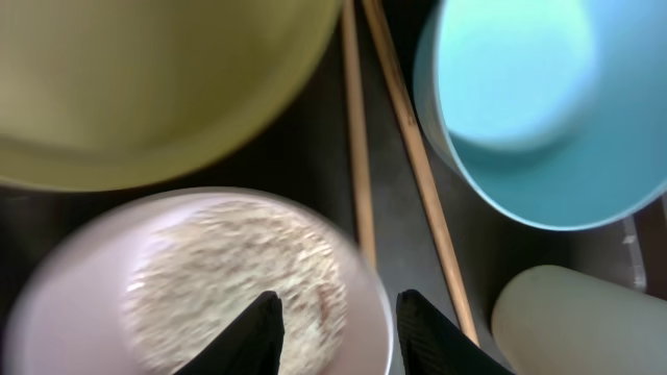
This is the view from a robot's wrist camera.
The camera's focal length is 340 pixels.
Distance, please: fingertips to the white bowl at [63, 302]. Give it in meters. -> 0.122m
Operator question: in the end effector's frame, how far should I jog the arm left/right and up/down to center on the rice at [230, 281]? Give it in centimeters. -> left 4.7cm, then down 3.3cm
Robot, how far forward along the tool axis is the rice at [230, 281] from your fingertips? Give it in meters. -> 0.047m
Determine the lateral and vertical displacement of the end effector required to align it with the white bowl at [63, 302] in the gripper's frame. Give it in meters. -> left 0.113m, then down 0.032m
